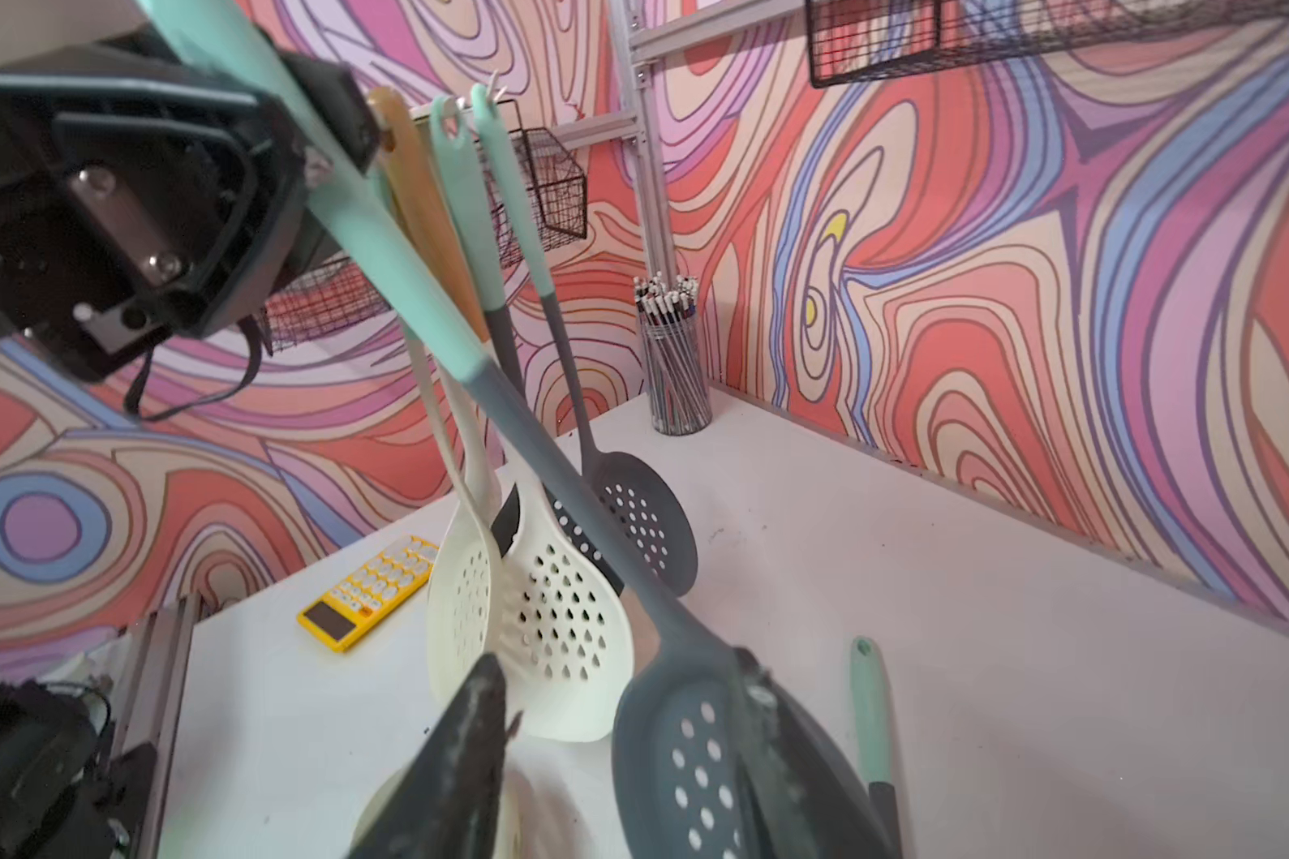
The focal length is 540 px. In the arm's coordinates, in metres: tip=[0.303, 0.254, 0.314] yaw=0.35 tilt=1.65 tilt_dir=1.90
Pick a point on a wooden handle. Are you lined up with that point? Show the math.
Wooden handle: pixel (405, 154)
Going straight down, the gripper lands: below the picture
Offset right in the picture ≈ -0.090 m
Offset up in the picture ≈ 0.217 m
Picture right, in the arm's axes = (cos(yaw), sin(yaw)) = (cos(0.35), sin(0.35)) = (0.939, 0.343)
Picture up, in the arm's axes = (-sin(yaw), cos(yaw)) = (-0.343, 0.939)
Move = offset right × picture right + offset up × picture up = -0.090 × (0.939, 0.343) + 0.217 × (-0.343, 0.939) = (-0.159, 0.173) m
Target = tip + move = (0.303, 0.254) + (-0.159, 0.173) = (0.144, 0.427) m
Distance to move = √((-0.159)² + 0.173²) = 0.235 m
Lined up (within 0.02 m)? 0.235 ≥ 0.02, so no
